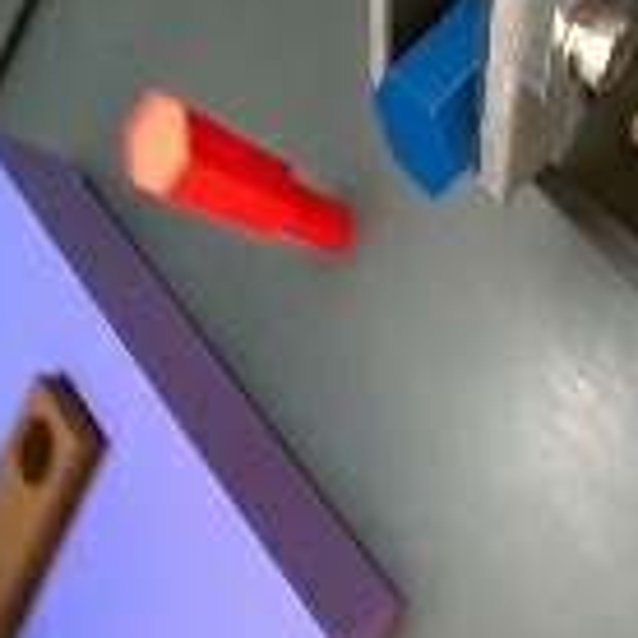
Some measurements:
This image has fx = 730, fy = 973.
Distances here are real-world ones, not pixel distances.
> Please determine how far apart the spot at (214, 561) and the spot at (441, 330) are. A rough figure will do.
About 10 centimetres apart.
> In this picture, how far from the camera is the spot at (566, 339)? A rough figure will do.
Depth: 24 centimetres.
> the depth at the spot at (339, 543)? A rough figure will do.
Around 27 centimetres.
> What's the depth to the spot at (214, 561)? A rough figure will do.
I'd say 24 centimetres.
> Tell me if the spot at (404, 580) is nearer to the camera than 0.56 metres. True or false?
True.
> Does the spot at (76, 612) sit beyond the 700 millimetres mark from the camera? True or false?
False.
